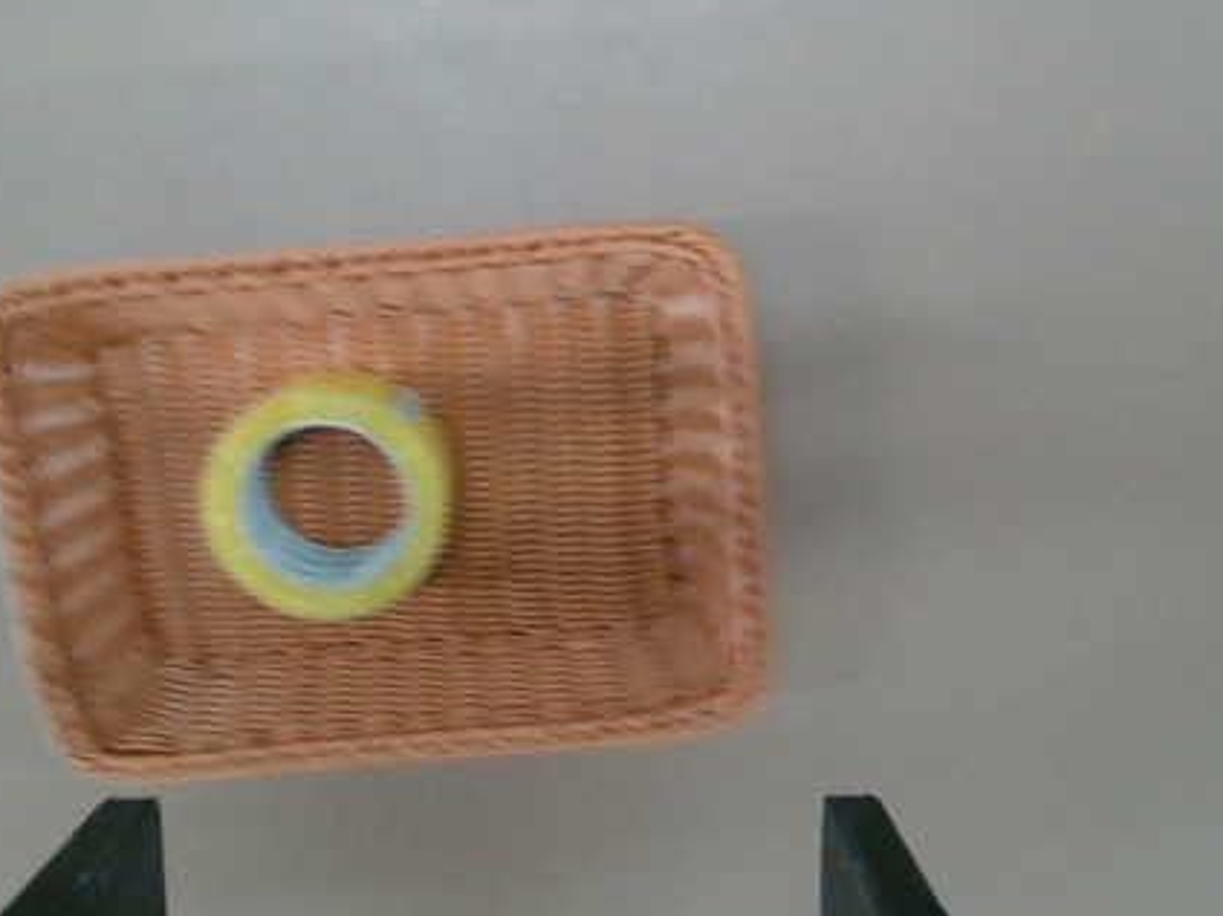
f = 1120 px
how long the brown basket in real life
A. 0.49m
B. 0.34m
B
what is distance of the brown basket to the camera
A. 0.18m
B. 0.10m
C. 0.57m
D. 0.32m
C
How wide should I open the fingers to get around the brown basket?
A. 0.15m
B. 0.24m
B
